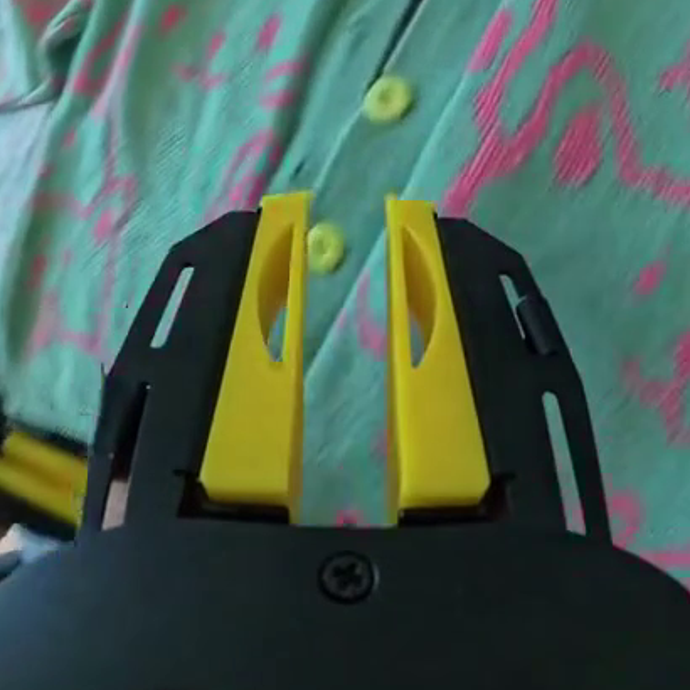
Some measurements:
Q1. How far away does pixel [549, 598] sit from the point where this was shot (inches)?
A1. 2.0

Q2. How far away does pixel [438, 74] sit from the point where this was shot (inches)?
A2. 10.3

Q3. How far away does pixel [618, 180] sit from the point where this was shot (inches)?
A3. 8.8

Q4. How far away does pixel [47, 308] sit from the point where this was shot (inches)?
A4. 20.7

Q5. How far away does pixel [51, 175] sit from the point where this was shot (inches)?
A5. 19.0

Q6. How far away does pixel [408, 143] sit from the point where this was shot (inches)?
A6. 10.8

